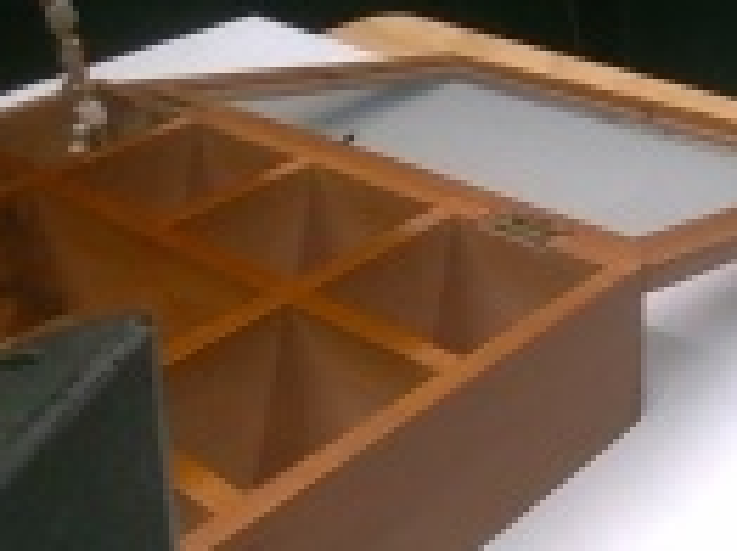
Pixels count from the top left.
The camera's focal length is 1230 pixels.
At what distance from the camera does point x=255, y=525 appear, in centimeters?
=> 24.4 cm
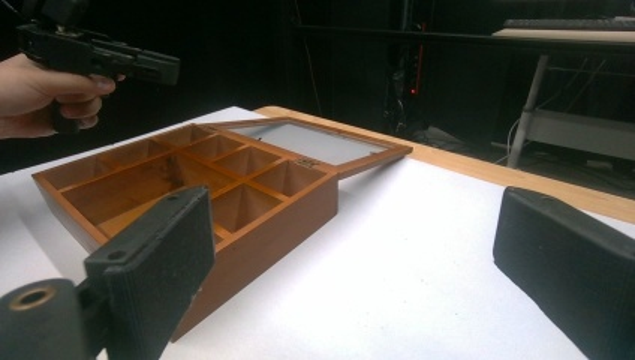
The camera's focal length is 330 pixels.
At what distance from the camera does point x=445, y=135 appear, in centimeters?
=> 230.2 cm
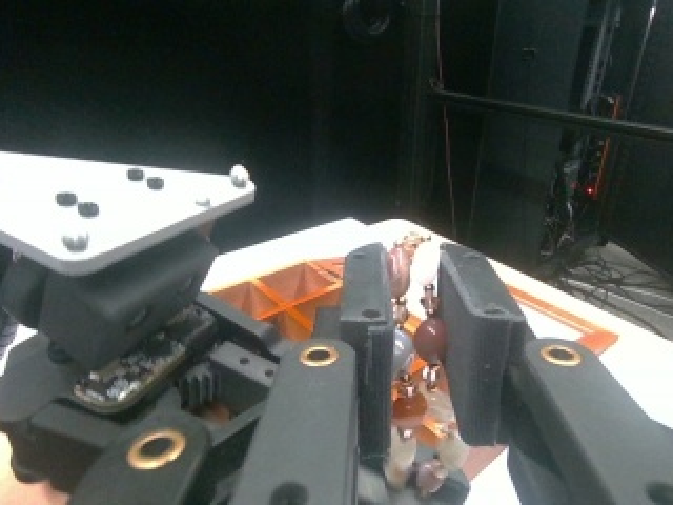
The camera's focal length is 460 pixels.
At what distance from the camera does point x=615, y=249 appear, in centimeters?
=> 218.2 cm
